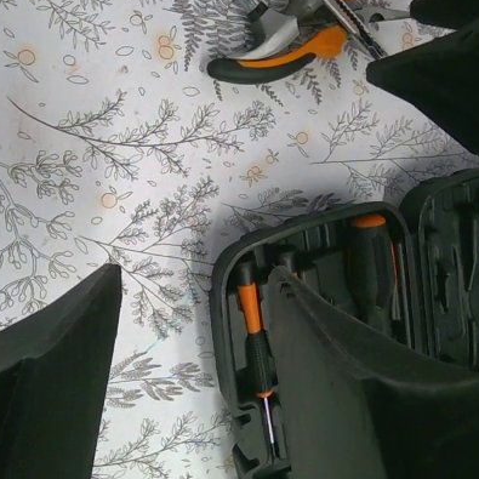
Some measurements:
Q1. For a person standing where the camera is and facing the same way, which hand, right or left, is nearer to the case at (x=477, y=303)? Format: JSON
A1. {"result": "right"}

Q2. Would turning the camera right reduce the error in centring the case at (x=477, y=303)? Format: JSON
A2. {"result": "yes"}

